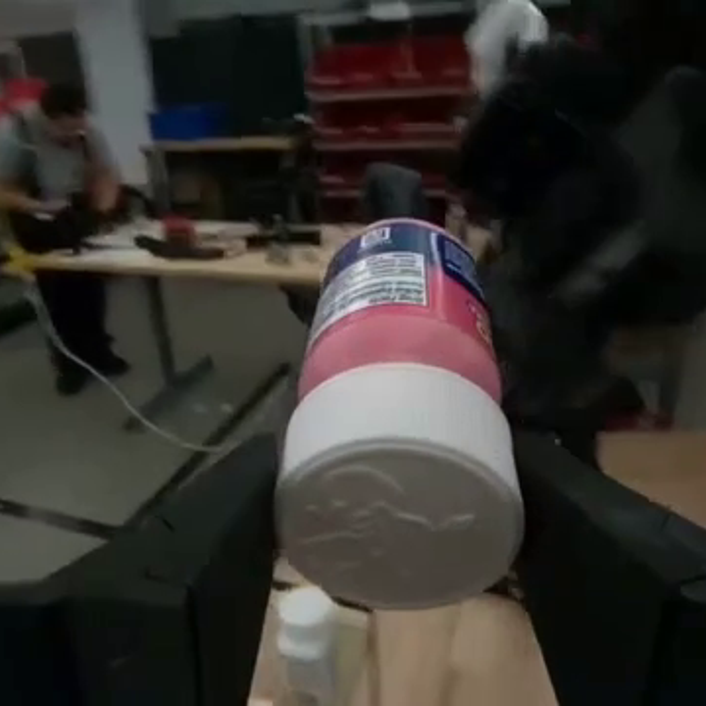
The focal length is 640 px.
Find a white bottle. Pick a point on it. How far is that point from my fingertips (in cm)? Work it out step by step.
Where the fingertips would meet: pixel (398, 470), depth ≈ 11.0 cm
White bottle: pixel (306, 606), depth ≈ 46.2 cm
Forward = object depth - fingertip depth = 46.2 - 11.0 = 35.2 cm
Right of the fingertips ≈ -3.4 cm
Down from the fingertips ≈ 16.1 cm
Straight-line distance = √(forward² + right² + down²) = √(35.2² + (-3.4)² + 16.1²) = 38.9 cm
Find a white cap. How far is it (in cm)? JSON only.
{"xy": [399, 501], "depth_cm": 9.1}
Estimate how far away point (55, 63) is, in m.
5.157
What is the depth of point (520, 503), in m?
0.090
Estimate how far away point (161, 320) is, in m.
3.110
